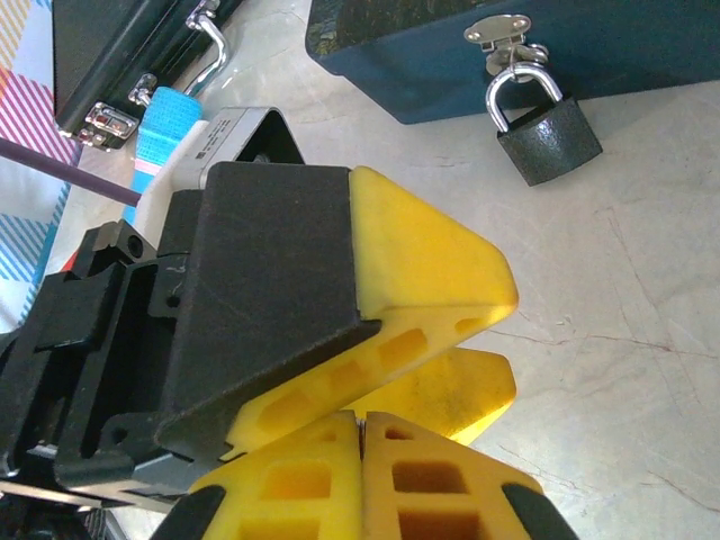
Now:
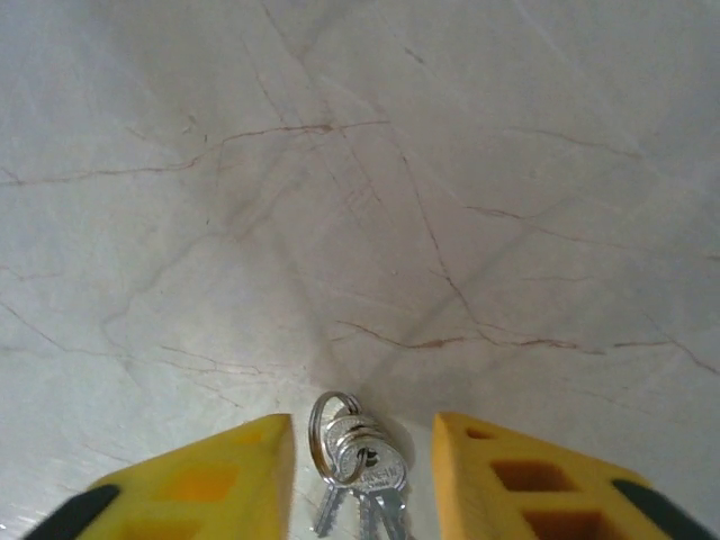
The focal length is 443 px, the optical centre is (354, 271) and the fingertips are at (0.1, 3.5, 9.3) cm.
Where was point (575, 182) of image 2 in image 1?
out of view
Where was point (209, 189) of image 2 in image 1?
[568, 361]
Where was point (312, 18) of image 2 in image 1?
[668, 286]
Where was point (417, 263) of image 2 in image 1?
out of view
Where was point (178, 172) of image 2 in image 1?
[547, 345]
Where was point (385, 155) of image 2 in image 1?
[709, 377]
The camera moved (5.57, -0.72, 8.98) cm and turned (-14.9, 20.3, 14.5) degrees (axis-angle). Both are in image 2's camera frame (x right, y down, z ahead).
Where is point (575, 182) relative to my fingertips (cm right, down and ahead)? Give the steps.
Same point in image 1: out of view, so can't triangulate
Estimated depth: about 8.6 cm
Right of the camera = (x - centre x) * depth / focal length = (575 - 354) * 8.6 / 443 = 4.3 cm
Down from the camera = (y - centre y) * depth / focal length = (182 - 271) * 8.6 / 443 = -1.7 cm
From the fingertips = (right, down, depth) - fingertips = (4.3, -1.7, 8.6) - (0.1, 3.5, 9.3) = (4.2, -5.2, -0.7) cm
Would closing now pinch that exact spot? no
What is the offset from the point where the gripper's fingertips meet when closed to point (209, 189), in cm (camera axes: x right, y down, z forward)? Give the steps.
Same point in image 1: (568, 361)
Lens distortion: small
Without the rotation = (568, 361) rotated by (14.9, -20.3, -14.5) degrees = (397, 210)
Parallax in x = 397 - 209 = 188 px
Pixels from centre = 397 - 354 = 43 px
Depth = (focal length * move right - pixels from centre * move ahead) / parallax = (443 * 5.57 - 43 * 8.98) / 188 = (2467.51 - 386.14) / 188 = 2081.37 / 188 = 11.1 cm
Right of the camera = (x - centre x) * depth / focal length = (209 - 354) * 11.1 / 443 = -3.6 cm
Down from the camera = (y - centre y) * depth / focal length = (189 - 271) * 11.1 / 443 = -2.1 cm
From the fingertips = (right, down, depth) - fingertips = (-3.6, -2.1, 11.1) - (0.1, 3.5, 9.3) = (-3.7, -5.6, 1.8) cm
Would closing now pinch that exact spot? no
